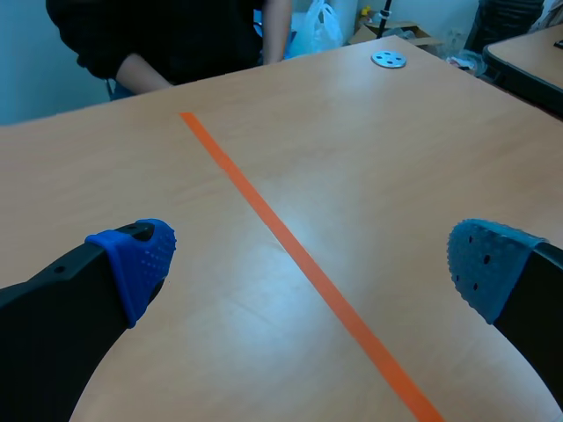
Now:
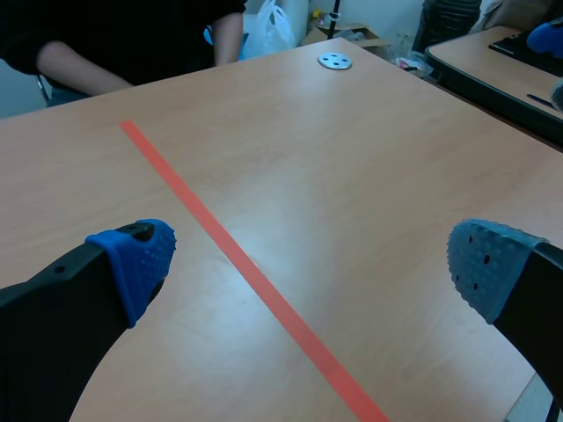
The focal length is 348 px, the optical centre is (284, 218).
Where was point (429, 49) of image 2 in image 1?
[488, 48]
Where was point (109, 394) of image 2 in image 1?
[173, 361]
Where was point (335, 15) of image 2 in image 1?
[386, 13]
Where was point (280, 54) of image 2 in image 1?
[333, 51]
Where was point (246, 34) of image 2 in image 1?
[294, 32]
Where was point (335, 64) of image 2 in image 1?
[389, 62]
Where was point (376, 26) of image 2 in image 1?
[428, 25]
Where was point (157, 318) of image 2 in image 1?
[216, 297]
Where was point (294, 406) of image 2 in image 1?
[344, 389]
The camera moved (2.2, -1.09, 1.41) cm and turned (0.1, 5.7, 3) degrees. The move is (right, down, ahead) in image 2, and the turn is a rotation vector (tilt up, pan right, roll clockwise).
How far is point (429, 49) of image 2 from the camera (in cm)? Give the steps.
Same point in image 1: (488, 48)
Lens distortion: small
With the camera's turn undone = (488, 48) rotated by (-0.1, -5.7, -3) degrees = (435, 48)
Parallax in x = 435 - 429 = 6 px, too small to triangulate
Depth by eye: about 85.7 cm
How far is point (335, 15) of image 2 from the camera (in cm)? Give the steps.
Same point in image 1: (386, 13)
Lens distortion: small
With the camera's turn undone = (386, 13) rotated by (-0.1, -5.7, -3) degrees = (339, 14)
Parallax in x = 339 - 335 = 4 px, too small to triangulate
Depth by eye: about 166.9 cm
